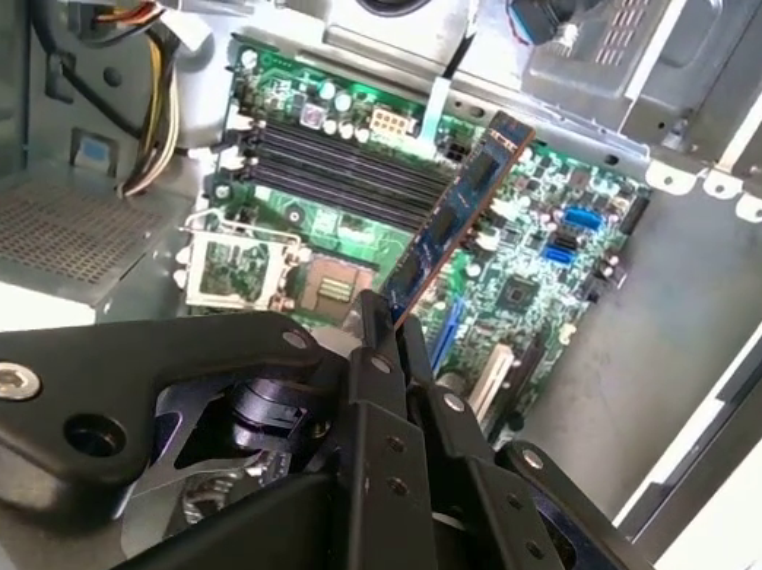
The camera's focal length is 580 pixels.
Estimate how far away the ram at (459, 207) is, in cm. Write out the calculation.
Physical span ~ 5.7 cm
Endpoints: (393, 309), (517, 120)
Apparent span = sqrt((517 - 393)**2 + (309 - 120)**2) = 226 px
Distance from the camera = focal length * physical span / apparent span = 580 * 5.7 / 226 = 14.6 cm
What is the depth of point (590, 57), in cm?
22.8
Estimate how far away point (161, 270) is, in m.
0.303
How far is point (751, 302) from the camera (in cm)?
24.7
